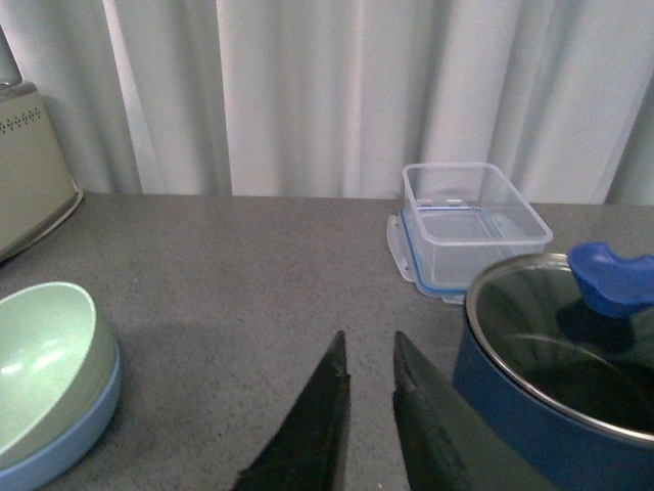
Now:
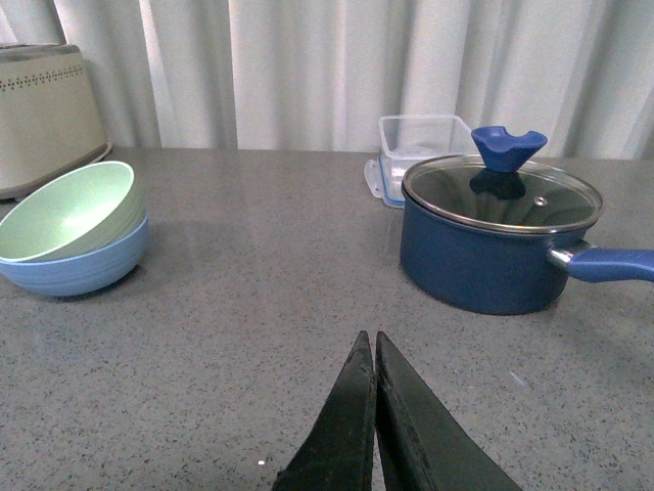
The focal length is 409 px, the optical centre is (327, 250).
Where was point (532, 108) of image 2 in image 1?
[578, 151]
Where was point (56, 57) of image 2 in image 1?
[8, 103]
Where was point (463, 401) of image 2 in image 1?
out of view
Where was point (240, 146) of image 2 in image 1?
[235, 192]
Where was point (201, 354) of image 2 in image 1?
out of view
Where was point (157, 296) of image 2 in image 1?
[136, 479]
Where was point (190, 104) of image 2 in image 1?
[175, 146]
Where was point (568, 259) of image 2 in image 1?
out of view
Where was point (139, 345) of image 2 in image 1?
out of view
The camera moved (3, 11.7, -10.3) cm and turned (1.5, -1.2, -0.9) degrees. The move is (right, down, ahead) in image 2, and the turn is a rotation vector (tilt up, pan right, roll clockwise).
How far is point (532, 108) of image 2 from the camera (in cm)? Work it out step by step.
Same point in image 1: (578, 151)
Lens distortion: small
Without the rotation = (578, 151) rotated by (-1.5, 1.2, 0.9) degrees = (590, 165)
Parallax in x = 590 − 532 = 58 px
Pixels from centre = 590 − 327 = 263 px
Depth = (focal length × move right − pixels from centre × move ahead) / parallax = (409 × 3 − 263 × (-10.3)) / 58 = (1227 − (-2708.9)) / 58 = 3935.9 / 58 = 67.9 cm
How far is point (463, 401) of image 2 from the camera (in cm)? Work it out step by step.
Same point in image 1: out of view, so can't triangulate
Depth ≈ 27.0 cm
